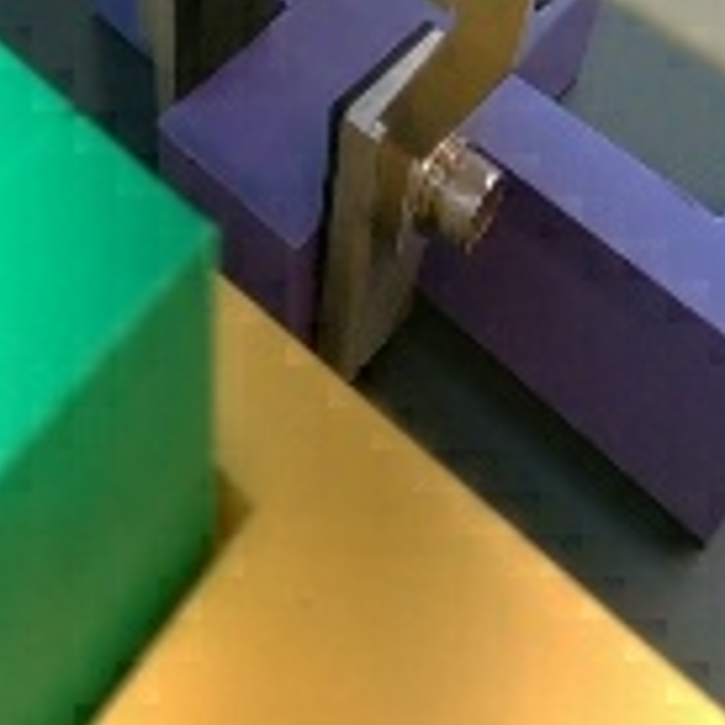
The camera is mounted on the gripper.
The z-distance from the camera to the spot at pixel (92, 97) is 18 centimeters.
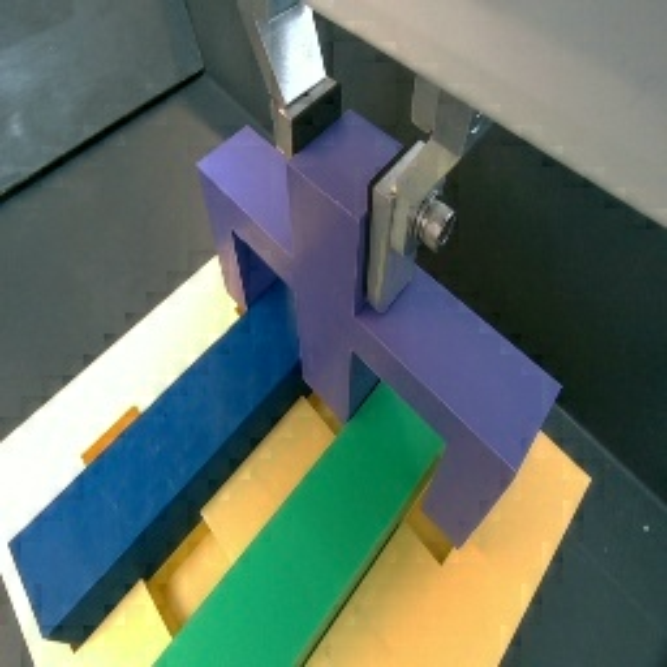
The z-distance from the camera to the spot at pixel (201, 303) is 26 centimeters.
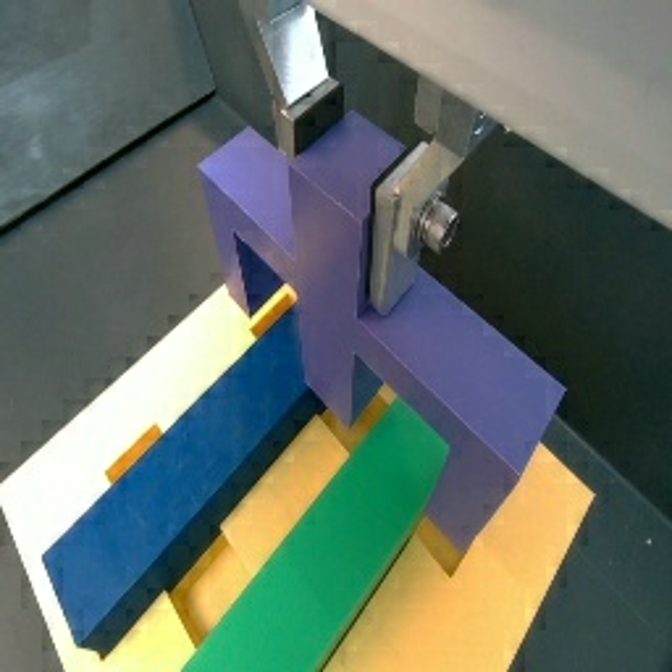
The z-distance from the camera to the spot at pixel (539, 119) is 7 centimeters.
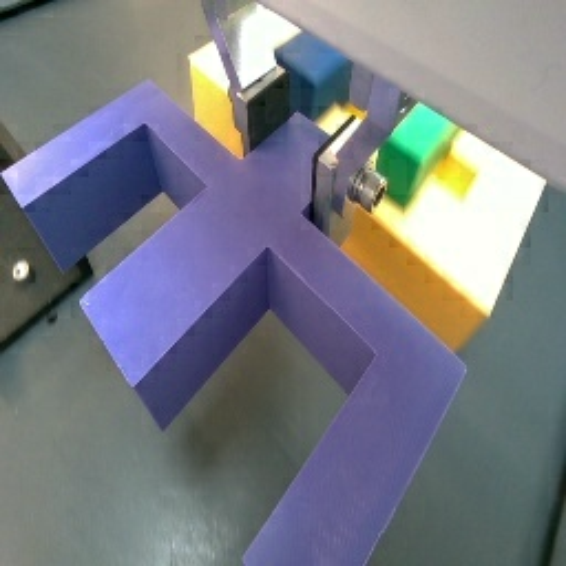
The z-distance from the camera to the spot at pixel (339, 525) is 9 centimeters.
